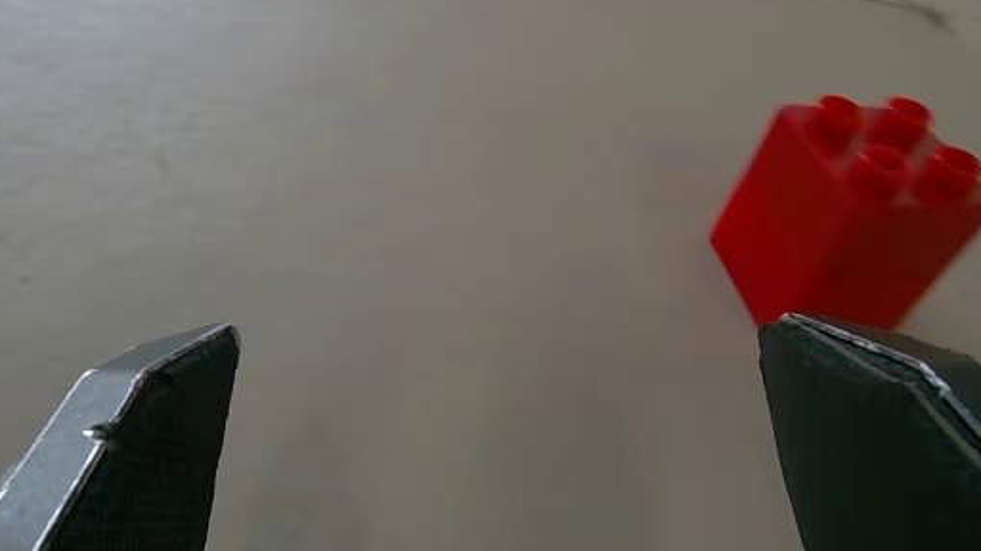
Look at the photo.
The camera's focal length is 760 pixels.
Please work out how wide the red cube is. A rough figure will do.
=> 5 centimetres
